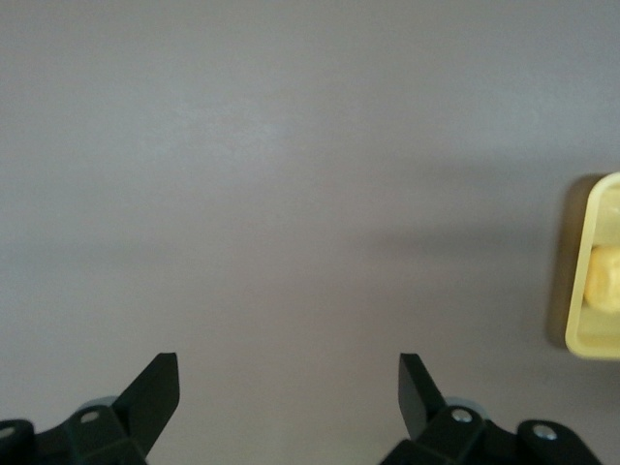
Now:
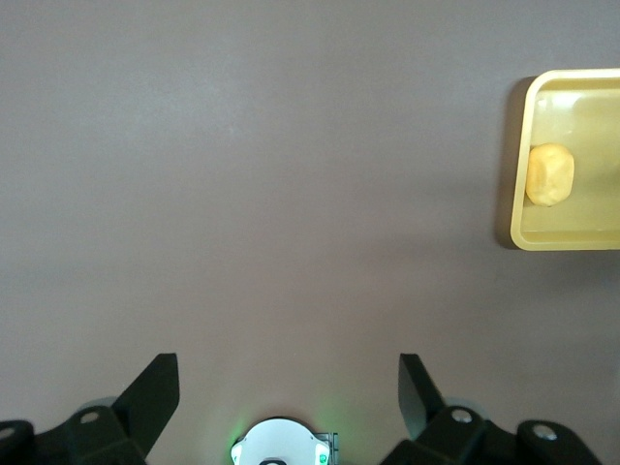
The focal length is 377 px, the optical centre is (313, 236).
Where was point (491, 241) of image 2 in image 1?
[542, 340]
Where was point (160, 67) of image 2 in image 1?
[197, 150]
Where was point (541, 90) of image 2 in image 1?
[608, 189]
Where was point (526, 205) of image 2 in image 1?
[584, 308]
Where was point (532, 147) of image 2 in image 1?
[594, 248]
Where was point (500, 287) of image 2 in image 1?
[549, 389]
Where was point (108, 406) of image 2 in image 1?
on the gripper
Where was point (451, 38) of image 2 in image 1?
[508, 131]
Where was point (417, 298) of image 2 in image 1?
[456, 395]
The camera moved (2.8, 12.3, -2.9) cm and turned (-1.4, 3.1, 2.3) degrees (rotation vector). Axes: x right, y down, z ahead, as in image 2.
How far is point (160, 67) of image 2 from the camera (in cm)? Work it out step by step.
Match in image 1: (197, 150)
Lens distortion: small
Corrected for the turn = (197, 150) rotated by (1.4, -3.1, -2.3) degrees = (170, 144)
Shift in y = 144 - 67 = 77 px
Pixels from centre = 144 - 236 = -92 px
Depth = (focal length × move down - pixels from centre × move ahead) / shift = (377 × 12.3 - (-92) × (-2.9)) / 77 = (4637.1 - 266.8) / 77 = 4370.3 / 77 = 56.8 cm
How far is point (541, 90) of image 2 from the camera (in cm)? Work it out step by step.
Match in image 1: (608, 189)
Lens distortion: small
Corrected for the turn = (608, 189) rotated by (1.4, -3.1, -2.3) degrees = (575, 171)
Shift in y = 171 - 90 = 81 px
Pixels from centre = 171 - 236 = -65 px
Depth = (focal length × move down - pixels from centre × move ahead) / shift = (377 × 12.3 - (-65) × (-2.9)) / 81 = (4637.1 - 188.5) / 81 = 4448.6 / 81 = 54.9 cm
